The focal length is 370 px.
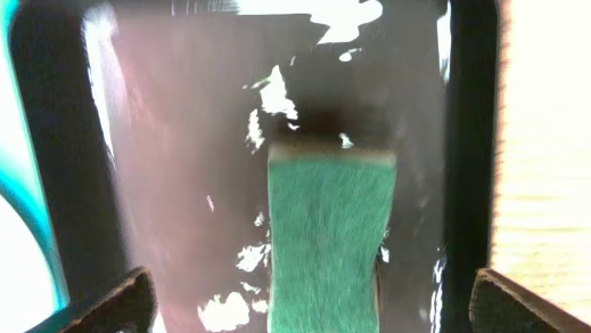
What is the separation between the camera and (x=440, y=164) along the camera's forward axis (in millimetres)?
182

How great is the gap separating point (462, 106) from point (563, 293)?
0.408ft

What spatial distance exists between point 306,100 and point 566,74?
4.93 inches

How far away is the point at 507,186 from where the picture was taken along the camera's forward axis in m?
0.185

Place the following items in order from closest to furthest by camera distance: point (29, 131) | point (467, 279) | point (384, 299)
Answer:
point (29, 131) → point (467, 279) → point (384, 299)

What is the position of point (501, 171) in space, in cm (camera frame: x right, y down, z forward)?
(10.5, 0.3, 18.3)

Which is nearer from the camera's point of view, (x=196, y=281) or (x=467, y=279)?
(x=467, y=279)

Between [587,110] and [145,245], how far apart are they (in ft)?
0.779

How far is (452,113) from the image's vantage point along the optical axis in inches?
6.80

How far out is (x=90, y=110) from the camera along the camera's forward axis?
0.184 metres

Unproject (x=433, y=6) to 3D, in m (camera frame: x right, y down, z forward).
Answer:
(0.063, -0.073, 0.163)

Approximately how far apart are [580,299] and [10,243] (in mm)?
316

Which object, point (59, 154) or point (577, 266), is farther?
point (577, 266)

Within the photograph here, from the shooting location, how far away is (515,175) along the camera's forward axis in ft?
0.600

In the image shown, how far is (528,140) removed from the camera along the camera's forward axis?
178mm

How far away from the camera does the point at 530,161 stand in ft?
0.592

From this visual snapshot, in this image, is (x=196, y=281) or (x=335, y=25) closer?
(x=335, y=25)

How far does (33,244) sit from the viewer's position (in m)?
0.210

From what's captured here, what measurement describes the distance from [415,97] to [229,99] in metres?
0.090

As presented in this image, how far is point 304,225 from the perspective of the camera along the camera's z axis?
159 millimetres

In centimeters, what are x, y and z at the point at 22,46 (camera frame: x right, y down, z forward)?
(-10.7, -4.7, 14.7)

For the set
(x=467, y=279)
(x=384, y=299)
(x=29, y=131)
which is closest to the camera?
(x=29, y=131)

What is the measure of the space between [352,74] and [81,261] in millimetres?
155
